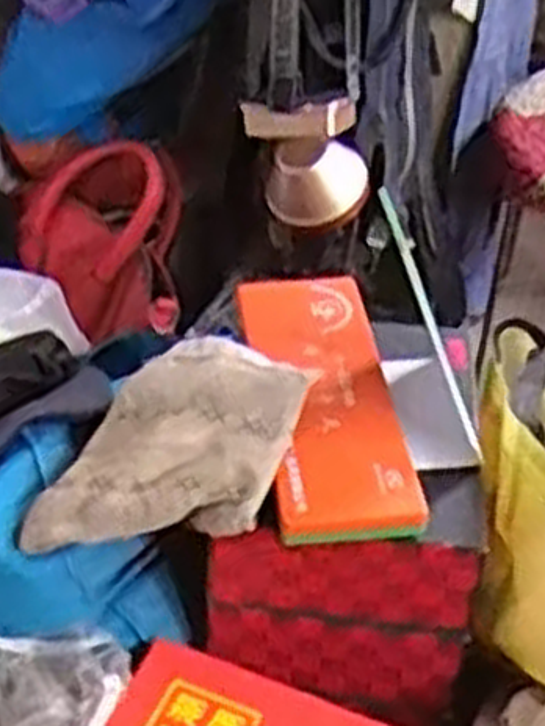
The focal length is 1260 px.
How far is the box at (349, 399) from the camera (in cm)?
83.2
